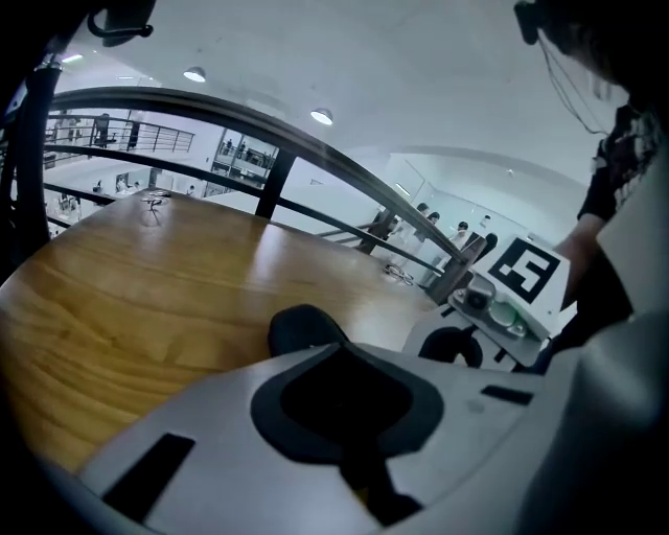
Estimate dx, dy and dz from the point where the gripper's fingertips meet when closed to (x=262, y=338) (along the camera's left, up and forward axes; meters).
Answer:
(0.086, -0.023, 0.039)

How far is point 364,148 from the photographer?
121.78 inches

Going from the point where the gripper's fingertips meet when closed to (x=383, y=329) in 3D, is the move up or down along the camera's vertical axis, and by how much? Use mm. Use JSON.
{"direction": "down", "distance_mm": 62}

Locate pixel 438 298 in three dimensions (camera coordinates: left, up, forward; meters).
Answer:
(-1.005, -0.324, 1.392)

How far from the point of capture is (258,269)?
23.9cm

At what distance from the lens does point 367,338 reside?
22.7 cm

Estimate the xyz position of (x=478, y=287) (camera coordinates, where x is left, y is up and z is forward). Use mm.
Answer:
(-120, -19, 107)

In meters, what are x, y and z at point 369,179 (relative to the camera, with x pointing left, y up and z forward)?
(-0.125, 0.334, 0.556)

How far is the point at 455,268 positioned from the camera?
124.7 centimetres

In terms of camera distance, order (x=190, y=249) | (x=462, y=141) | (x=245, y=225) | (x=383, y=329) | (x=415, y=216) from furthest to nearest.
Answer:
(x=462, y=141) → (x=415, y=216) → (x=245, y=225) → (x=383, y=329) → (x=190, y=249)

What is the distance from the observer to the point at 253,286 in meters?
0.202

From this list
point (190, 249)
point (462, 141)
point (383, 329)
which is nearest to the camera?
point (190, 249)

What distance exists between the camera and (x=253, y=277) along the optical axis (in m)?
0.218

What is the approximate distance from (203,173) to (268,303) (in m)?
0.514

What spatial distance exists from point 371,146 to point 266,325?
12.539 feet

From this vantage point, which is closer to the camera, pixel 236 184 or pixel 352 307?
pixel 352 307

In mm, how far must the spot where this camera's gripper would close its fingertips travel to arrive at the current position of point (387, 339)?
175

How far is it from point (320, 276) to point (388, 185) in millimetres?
516

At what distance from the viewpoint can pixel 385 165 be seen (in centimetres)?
299.5

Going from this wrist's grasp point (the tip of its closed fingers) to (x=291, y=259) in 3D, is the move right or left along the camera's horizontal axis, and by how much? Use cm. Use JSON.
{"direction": "left", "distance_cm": 10.2}

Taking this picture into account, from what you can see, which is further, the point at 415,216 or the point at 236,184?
the point at 415,216

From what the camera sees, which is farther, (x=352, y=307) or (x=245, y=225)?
(x=245, y=225)

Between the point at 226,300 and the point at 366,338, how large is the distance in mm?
199

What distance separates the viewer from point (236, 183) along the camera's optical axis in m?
0.431

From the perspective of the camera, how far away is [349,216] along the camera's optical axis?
93.39 inches

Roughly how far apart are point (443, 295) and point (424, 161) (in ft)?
10.329

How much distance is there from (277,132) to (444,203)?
4358 mm
